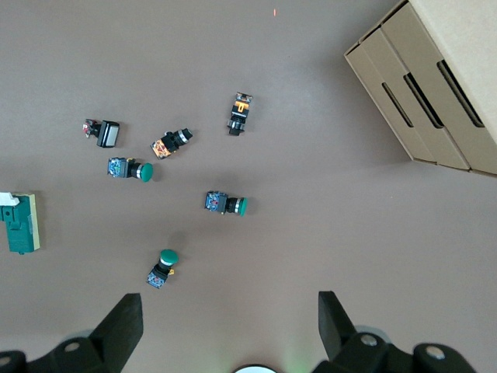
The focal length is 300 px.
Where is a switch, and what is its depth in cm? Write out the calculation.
Position in the image: (19, 223)
Edges: (16, 193), (22, 254)
Apparent size = √((22 − 16)² + (254 − 193)²) = 61 px
Actual size ≈ 12.7 cm
Depth = focal length × actual size / apparent size = 300 × 12.7 / 61 = 62.5 cm
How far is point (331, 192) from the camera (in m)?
0.60
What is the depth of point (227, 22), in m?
0.54
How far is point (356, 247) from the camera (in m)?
0.62
